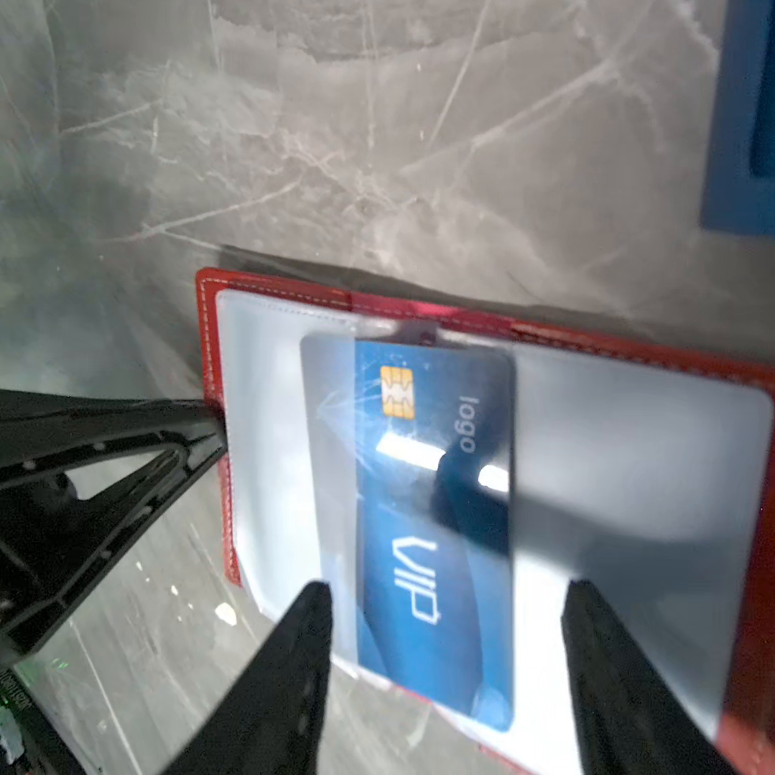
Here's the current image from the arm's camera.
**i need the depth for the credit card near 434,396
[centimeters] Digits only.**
11.2

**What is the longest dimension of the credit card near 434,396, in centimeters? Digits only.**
8.9

